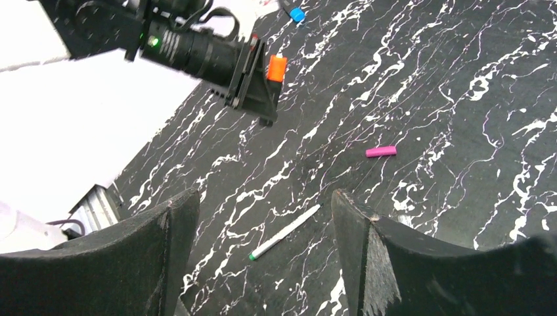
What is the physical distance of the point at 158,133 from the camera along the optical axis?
700 mm

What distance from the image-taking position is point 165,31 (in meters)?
0.314

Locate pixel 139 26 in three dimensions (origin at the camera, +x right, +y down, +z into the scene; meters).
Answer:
(-0.140, -0.135, 0.284)

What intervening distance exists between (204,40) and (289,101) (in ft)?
0.799

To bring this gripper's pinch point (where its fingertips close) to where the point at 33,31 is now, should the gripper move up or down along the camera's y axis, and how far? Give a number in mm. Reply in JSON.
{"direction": "up", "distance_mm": 131}

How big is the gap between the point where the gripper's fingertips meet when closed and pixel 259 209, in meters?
0.322

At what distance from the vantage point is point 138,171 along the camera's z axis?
665 millimetres

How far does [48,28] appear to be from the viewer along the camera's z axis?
0.827 ft

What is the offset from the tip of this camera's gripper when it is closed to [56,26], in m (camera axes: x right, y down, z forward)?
(-0.193, -0.139, 0.104)

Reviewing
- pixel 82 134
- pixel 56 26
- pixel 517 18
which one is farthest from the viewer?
pixel 82 134

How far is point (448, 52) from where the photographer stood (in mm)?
450

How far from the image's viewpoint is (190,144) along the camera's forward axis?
2.055ft

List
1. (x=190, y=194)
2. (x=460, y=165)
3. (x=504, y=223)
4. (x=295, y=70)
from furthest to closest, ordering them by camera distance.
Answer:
(x=295, y=70), (x=460, y=165), (x=504, y=223), (x=190, y=194)

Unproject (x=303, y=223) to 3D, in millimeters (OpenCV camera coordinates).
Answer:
(36, 91, 418)

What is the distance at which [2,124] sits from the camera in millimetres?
543

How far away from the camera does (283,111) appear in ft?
1.794

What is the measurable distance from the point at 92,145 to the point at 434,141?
704mm

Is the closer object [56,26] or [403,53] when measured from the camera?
[56,26]

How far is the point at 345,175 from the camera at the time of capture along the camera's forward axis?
0.425 m

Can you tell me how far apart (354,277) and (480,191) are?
31.5 cm

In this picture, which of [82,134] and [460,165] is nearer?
[460,165]

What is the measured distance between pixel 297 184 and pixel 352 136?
4.55 inches

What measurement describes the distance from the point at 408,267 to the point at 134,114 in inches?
29.40

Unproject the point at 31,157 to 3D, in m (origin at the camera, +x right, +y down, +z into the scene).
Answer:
(-0.522, -0.007, 0.594)

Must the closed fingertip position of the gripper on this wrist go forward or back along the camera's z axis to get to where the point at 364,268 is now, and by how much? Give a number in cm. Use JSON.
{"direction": "back", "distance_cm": 5.5}

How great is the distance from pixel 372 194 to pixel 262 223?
173mm

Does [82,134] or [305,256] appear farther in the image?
[82,134]
